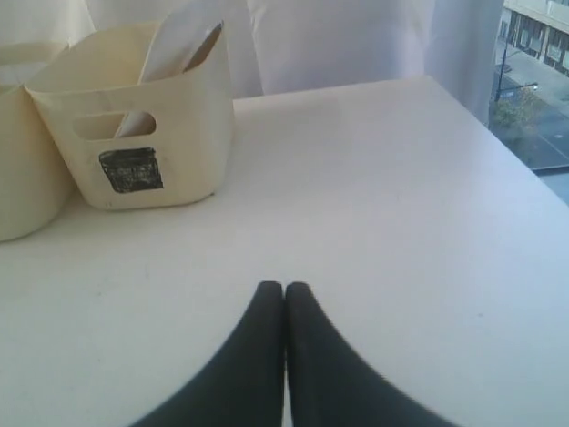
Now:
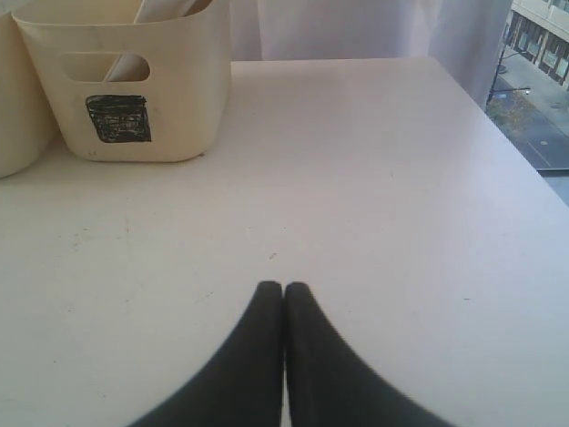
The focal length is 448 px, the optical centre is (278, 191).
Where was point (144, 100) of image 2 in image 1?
[153, 151]
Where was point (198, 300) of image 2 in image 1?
[218, 341]
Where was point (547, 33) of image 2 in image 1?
[548, 27]
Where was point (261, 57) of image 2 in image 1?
[262, 91]
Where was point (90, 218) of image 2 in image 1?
[111, 267]
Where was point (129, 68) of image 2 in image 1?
[137, 124]
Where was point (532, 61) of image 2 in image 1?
[536, 57]
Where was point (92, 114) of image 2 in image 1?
[105, 168]
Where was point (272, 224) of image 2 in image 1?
[284, 257]
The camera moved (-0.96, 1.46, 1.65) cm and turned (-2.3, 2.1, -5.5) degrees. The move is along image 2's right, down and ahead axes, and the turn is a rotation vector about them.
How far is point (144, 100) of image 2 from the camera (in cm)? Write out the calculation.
Same point in image 1: (153, 151)
Lens distortion: small
Corrected for the turn = (153, 151) rotated by (2.3, -2.1, 5.5) degrees = (140, 119)
Disparity in y = 119 - 100 = 19 px
Pixels from centre = 119 - 191 = -72 px
Depth = (focal length * move down - pixels from centre * move ahead) / disparity = (448 * 1.46 - (-72) * 1.65) / 19 = (654.08 - (-118.8)) / 19 = 772.88 / 19 = 40.7 cm
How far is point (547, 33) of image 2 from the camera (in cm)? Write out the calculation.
Same point in image 1: (548, 27)
Lens distortion: small
Corrected for the turn = (548, 27) rotated by (2.3, -2.1, 5.5) degrees = (545, 36)
Disparity in y = 36 - 33 = 3 px, too small to triangulate
Depth by eye ≈ 277.8 cm
